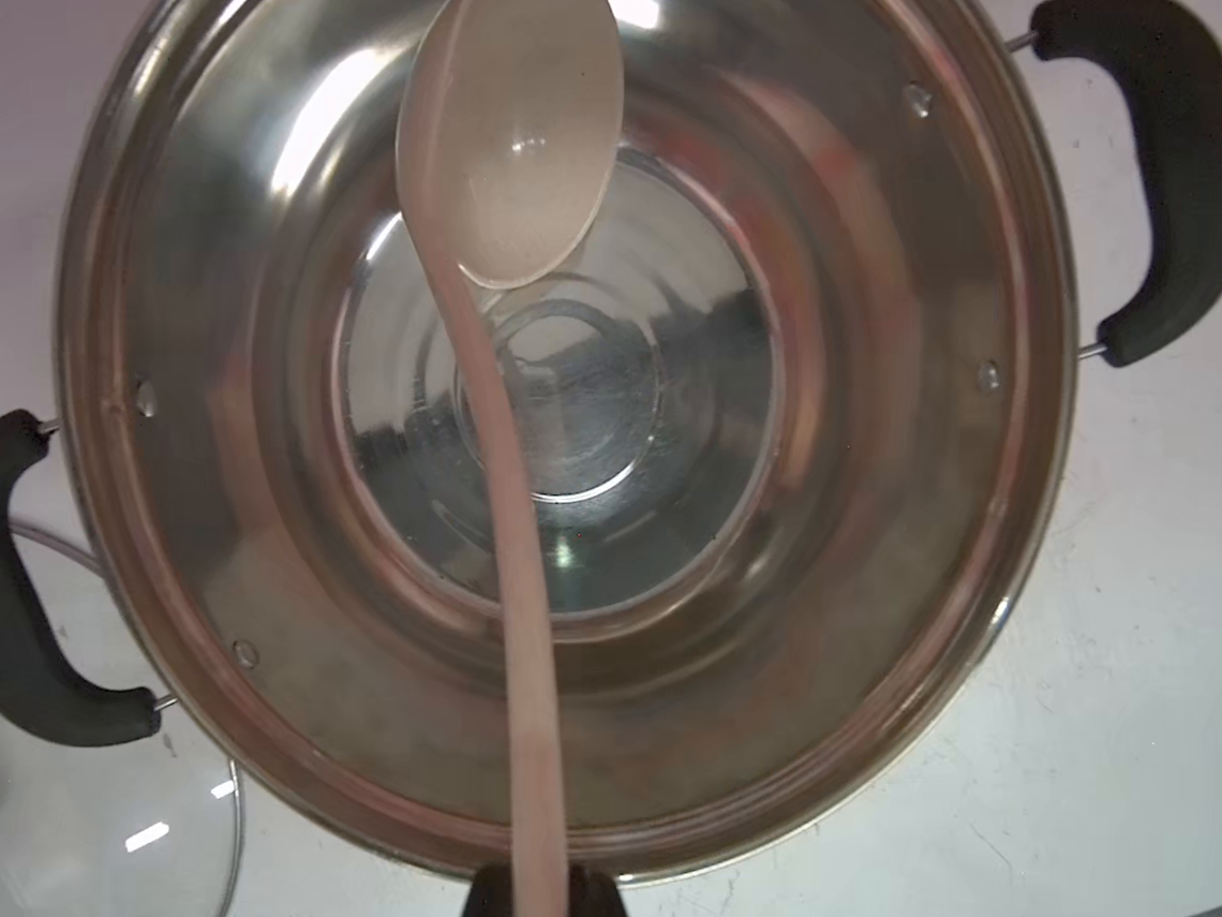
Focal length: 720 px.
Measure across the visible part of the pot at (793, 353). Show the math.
Real size ≈ 27.4 cm
Opposite edges: (79, 168), (1041, 534)
Size in pixels = √((1041 − 79)² + (534 − 168)²) = 1029 px
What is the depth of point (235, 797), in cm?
32.1
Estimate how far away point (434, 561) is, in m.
0.31
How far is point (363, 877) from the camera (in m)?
0.33
